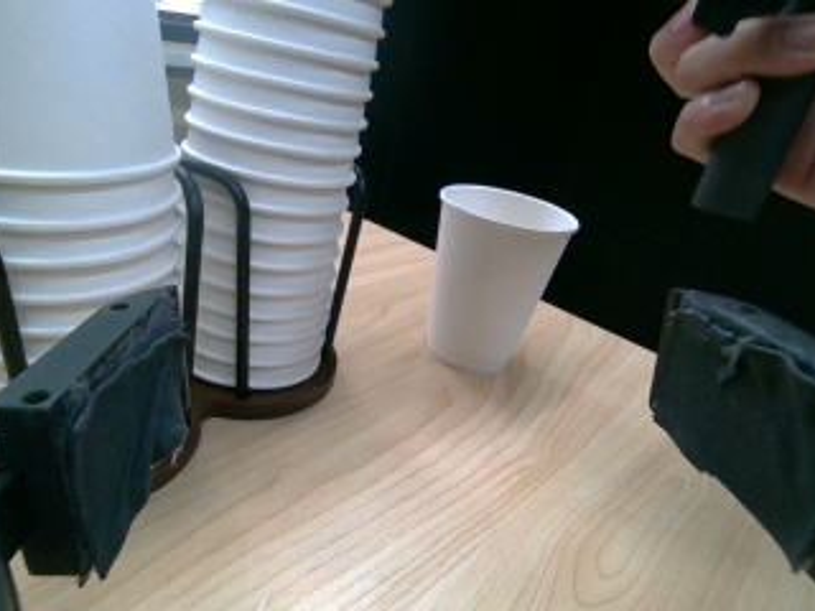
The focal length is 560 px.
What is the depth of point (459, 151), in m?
1.336
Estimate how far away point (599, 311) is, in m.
1.183
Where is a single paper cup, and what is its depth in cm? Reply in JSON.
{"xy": [497, 294], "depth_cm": 34.2}
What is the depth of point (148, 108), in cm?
18.7
